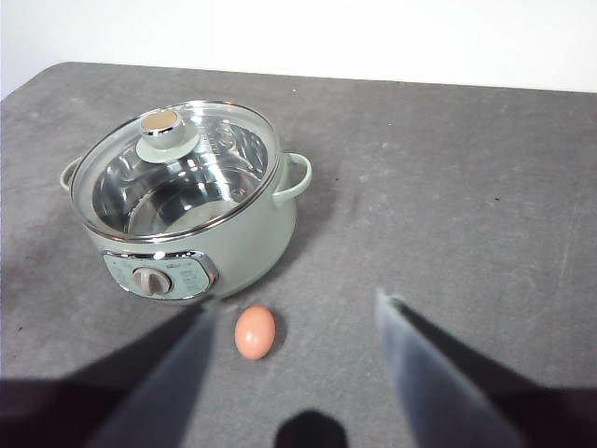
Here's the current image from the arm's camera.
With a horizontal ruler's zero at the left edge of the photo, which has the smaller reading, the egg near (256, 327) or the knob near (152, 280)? the knob
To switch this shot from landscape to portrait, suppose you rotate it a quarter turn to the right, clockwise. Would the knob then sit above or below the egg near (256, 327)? above
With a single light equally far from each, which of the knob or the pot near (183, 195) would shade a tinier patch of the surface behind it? the knob
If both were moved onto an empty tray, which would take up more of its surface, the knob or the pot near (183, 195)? the pot
